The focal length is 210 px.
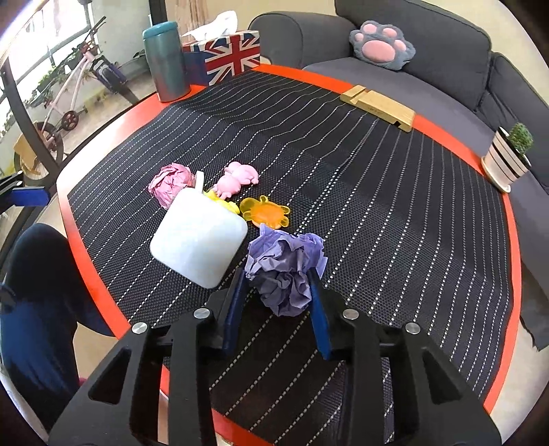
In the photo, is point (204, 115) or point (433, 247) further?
point (204, 115)

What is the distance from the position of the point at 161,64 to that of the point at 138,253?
0.322 metres

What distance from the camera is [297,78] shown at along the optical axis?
0.352m

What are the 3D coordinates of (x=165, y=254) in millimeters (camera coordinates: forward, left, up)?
(131, 75, -22)

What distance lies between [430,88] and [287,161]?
862 millimetres

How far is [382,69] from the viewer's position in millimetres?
587

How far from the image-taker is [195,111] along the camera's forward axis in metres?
0.264

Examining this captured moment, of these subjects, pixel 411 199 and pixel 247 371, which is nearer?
pixel 247 371

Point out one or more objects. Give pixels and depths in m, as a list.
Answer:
- mat [377, 206]: 0.182 m
- purple paper ball [287, 271]: 0.116 m

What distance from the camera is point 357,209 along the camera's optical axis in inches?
7.10

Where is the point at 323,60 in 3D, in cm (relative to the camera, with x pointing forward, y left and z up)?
(57.3, -17.4, 57.4)

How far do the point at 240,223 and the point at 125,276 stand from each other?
0.376ft

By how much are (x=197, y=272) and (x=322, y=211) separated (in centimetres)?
11.3

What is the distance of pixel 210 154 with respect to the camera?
8.65 inches

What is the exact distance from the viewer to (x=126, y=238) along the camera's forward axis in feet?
0.536

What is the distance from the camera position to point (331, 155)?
0.215m

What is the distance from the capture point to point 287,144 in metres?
0.217
